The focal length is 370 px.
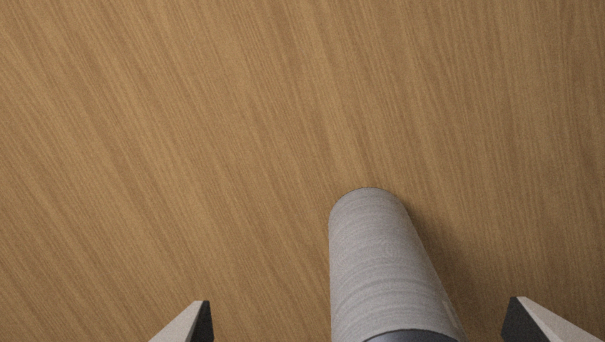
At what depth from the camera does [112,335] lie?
29.9cm

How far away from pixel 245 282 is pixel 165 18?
18.7cm

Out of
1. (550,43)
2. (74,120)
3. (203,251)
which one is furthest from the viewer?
(203,251)

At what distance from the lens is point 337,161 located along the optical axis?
23.9cm

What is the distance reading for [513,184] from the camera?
23.8 centimetres

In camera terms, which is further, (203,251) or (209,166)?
(203,251)

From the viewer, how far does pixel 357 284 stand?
0.153 metres

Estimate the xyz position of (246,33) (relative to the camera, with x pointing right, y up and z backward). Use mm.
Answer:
(-33, 81, -216)

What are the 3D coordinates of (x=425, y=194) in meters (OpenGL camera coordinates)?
(0.082, -0.015, -0.244)

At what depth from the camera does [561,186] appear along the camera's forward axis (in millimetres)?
237

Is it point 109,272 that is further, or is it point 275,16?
point 109,272

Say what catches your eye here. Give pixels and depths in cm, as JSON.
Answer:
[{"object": "can", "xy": [384, 275], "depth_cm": 15.1}]

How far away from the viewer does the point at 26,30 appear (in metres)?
0.222

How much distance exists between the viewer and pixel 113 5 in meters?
0.214

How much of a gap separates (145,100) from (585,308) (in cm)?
33.9

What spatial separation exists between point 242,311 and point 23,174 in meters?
0.183

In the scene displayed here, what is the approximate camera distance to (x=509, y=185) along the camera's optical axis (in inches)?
9.39

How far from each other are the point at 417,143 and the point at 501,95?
55mm
